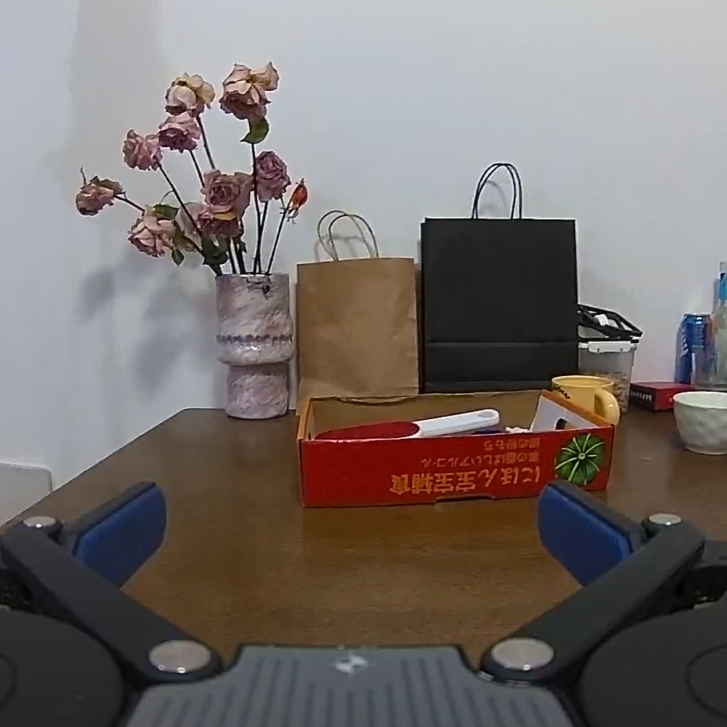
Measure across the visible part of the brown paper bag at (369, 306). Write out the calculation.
Real span ≈ 20.7 cm
Endpoints: (297, 308), (416, 306)
Span in the image = √((416 − 297)² + (308 − 306)²) = 119 px
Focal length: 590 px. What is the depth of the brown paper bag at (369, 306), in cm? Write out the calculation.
Distance from the camera = focal length × real span ÷ span in the image = 590 × 20.7 ÷ 119 = 102.6 cm
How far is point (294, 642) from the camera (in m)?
0.331
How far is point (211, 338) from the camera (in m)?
1.071
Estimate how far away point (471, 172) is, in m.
1.003
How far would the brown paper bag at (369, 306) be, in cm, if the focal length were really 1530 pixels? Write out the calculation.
Distance from the camera = focal length × real span ÷ span in the image = 1530 × 20.7 ÷ 119 = 266.1 cm
